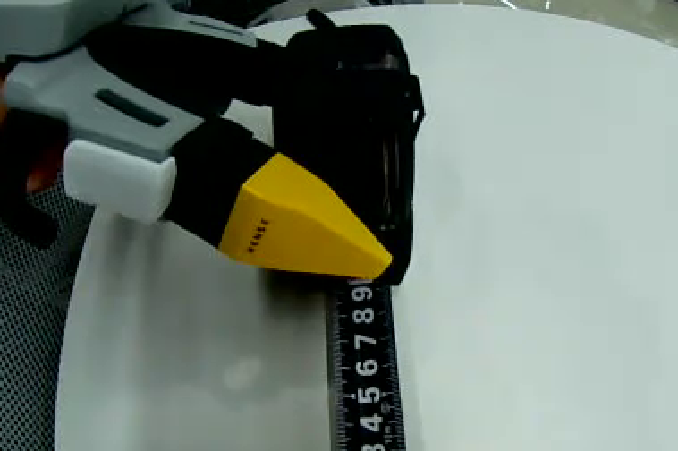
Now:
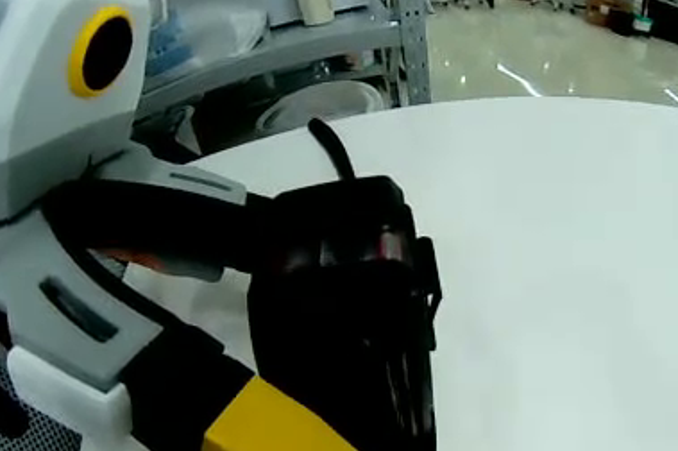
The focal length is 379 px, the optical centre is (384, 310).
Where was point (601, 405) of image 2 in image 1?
[561, 256]
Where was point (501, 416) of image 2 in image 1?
[470, 250]
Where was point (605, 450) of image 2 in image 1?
[564, 294]
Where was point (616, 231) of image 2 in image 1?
[585, 126]
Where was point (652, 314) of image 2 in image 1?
[612, 194]
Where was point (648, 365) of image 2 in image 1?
[606, 233]
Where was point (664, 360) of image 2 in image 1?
[622, 233]
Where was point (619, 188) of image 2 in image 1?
[593, 95]
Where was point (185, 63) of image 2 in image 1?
out of view
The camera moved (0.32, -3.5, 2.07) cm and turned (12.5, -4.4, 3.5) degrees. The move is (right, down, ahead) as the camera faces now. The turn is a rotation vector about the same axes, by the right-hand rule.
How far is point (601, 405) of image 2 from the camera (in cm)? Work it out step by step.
In image 1: (561, 256)
Lens distortion: too large to triangulate
Estimated depth ≈ 13.5 cm
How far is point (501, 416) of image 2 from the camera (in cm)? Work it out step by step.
In image 1: (470, 250)
Lens distortion: too large to triangulate
Estimated depth ≈ 13.9 cm
